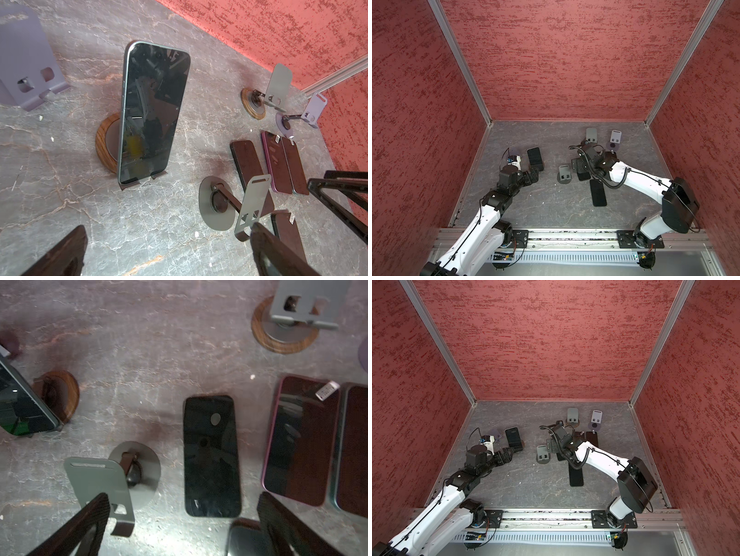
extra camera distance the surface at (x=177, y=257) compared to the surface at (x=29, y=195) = 6.5 cm
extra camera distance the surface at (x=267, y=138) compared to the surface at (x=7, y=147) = 28.7 cm
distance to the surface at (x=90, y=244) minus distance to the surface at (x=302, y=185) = -29.1 cm
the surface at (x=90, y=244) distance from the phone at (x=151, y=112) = 15.3 cm
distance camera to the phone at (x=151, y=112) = 17.0 cm
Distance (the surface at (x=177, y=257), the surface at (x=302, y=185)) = 40.1 cm
